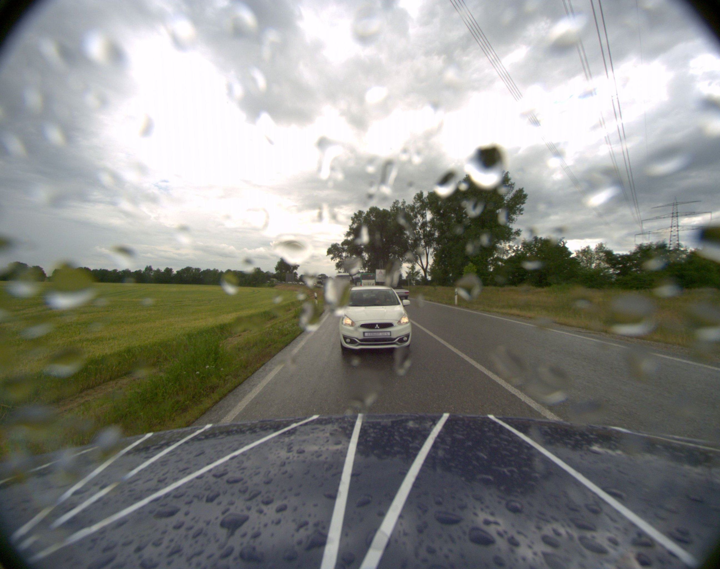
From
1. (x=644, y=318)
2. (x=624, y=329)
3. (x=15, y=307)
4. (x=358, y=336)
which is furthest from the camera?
(x=15, y=307)

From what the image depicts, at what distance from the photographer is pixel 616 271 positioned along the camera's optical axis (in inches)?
1556

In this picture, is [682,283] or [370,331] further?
[682,283]

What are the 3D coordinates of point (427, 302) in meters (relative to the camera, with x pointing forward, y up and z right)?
(20.12, -1.19, 5.25)

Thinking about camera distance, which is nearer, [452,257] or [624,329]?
[624,329]

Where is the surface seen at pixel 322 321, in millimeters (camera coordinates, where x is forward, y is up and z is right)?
(11469, -1548, -1744)

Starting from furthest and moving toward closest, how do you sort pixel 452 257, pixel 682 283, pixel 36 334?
pixel 452 257 → pixel 682 283 → pixel 36 334

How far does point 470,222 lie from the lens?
61065mm

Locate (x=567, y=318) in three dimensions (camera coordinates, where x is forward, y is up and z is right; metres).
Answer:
(9.82, -1.21, 7.99)

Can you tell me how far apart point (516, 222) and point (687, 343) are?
217 feet

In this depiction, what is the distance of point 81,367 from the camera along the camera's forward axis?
5.69m

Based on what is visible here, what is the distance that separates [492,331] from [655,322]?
5.60 m

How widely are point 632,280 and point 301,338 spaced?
4287 centimetres

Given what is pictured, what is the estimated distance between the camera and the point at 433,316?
12096 mm

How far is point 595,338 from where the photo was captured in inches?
287

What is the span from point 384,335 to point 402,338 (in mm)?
478

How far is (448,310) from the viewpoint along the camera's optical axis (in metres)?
14.3

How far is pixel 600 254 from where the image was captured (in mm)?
40775

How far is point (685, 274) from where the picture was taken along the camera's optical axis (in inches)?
1021

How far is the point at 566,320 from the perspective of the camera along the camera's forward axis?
33.9ft

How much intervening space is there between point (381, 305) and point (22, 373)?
872cm

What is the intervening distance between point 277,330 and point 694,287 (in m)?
40.5

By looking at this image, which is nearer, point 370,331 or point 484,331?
point 370,331
